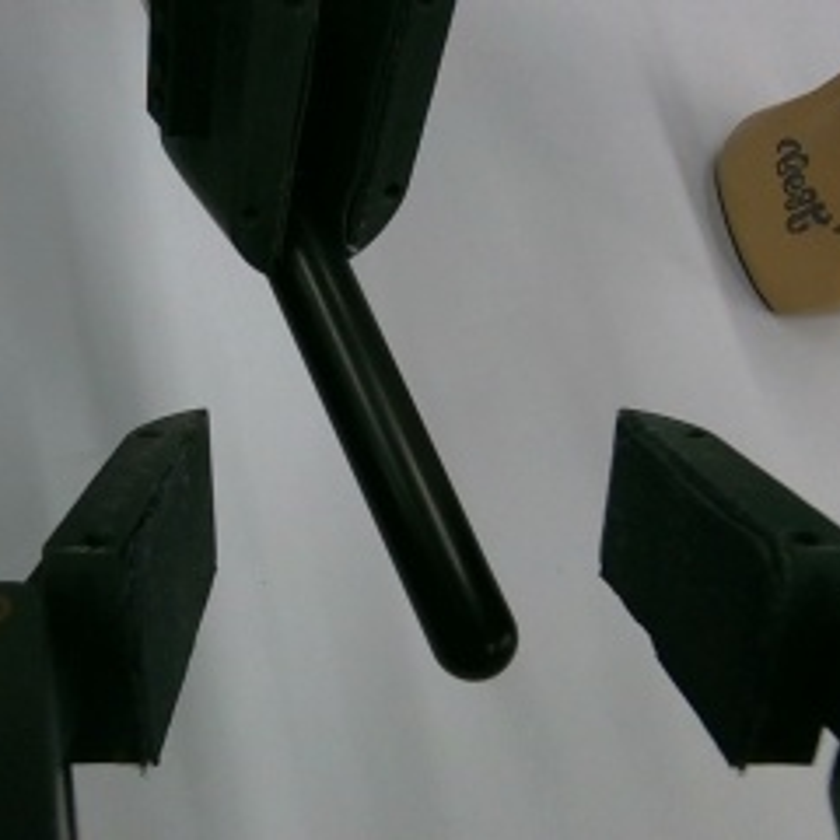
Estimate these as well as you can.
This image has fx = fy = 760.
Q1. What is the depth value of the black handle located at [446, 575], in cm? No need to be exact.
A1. around 10 cm

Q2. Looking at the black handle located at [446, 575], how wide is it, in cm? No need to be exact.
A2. around 1 cm

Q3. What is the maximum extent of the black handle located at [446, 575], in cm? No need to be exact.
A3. around 7 cm

